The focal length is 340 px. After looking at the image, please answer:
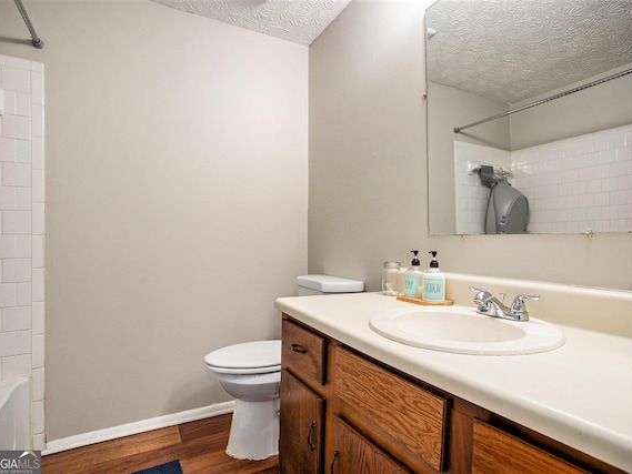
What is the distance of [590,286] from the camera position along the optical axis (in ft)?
2.89

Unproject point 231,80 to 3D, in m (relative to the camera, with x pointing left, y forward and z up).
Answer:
(0.51, 2.08, 0.94)

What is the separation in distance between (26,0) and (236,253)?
1.55 m

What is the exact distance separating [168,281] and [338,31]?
1717 mm

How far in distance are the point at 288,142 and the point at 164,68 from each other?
79cm

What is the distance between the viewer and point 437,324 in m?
1.05

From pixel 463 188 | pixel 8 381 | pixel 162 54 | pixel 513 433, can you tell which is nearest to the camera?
pixel 513 433

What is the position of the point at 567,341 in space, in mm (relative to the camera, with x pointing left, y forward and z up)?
(-564, 755, -234)

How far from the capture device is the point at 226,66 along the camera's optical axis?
206 cm

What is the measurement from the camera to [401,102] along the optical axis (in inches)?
59.8

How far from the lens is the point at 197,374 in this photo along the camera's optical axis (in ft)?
6.49

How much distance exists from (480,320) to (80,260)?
1805mm

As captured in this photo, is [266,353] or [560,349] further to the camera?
[266,353]

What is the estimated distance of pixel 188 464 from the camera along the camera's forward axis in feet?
5.11

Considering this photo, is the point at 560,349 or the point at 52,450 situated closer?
the point at 560,349

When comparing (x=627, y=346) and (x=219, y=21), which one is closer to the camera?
(x=627, y=346)

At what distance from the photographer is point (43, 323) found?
166 cm

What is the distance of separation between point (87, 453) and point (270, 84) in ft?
7.26

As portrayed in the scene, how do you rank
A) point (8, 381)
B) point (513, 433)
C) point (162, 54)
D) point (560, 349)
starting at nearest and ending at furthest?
1. point (513, 433)
2. point (560, 349)
3. point (8, 381)
4. point (162, 54)

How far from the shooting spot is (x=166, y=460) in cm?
159

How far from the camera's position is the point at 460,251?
125 centimetres

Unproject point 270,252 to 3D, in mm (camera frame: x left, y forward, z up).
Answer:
(286, 2177, -98)

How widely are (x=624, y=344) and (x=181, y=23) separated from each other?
92.8 inches
